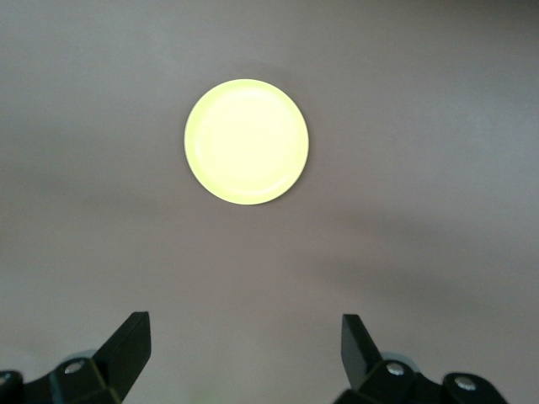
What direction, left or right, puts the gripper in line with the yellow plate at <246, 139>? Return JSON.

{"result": "left"}

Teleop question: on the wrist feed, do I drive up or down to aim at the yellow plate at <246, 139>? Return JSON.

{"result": "up"}

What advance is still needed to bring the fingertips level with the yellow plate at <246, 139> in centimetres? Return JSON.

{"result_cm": 35.2}

